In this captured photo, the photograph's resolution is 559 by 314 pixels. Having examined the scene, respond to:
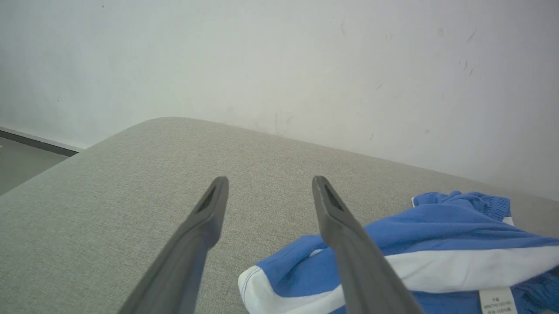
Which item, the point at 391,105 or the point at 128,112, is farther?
the point at 128,112

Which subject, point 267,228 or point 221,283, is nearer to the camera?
point 221,283

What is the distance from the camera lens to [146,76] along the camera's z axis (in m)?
0.656

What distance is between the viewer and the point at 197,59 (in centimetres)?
59.5

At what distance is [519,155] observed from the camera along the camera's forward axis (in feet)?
1.693

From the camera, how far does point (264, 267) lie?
180 millimetres

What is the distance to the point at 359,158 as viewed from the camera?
43.1 centimetres

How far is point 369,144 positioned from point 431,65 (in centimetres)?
23.1

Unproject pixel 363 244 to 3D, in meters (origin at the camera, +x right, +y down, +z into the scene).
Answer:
(0.026, 0.029, 0.066)

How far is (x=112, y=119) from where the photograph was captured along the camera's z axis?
0.772m

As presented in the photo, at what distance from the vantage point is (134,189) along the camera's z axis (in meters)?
0.273

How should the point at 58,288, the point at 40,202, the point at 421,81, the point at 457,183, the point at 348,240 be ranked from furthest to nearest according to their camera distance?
the point at 421,81, the point at 457,183, the point at 40,202, the point at 58,288, the point at 348,240

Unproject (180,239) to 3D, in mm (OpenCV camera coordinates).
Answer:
(-31, 28, 70)

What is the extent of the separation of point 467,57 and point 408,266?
515mm

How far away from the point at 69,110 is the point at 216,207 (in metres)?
1.068

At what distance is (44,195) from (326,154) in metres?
0.420

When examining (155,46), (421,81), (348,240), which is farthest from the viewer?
(155,46)

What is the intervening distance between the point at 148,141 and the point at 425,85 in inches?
23.70

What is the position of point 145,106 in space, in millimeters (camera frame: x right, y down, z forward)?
(-435, -149, 711)

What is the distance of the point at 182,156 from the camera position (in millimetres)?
347

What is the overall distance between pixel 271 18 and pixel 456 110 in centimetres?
49.2

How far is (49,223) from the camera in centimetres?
22.3

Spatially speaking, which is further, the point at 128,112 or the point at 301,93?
the point at 128,112
